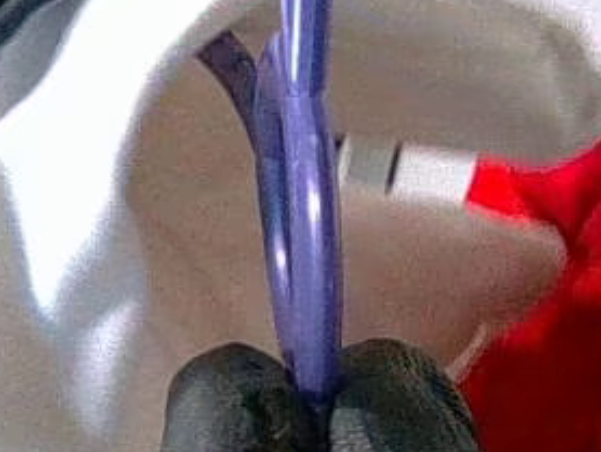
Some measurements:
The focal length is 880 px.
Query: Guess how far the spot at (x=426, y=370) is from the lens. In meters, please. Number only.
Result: 0.081
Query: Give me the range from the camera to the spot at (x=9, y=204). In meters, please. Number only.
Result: 0.120
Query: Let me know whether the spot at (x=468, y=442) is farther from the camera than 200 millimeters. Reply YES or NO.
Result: NO
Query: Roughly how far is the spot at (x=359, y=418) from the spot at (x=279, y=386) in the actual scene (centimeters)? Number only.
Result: 0.8
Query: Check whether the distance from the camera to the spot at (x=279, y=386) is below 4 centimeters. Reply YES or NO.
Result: NO
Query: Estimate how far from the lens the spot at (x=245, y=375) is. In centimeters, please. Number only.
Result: 7.7
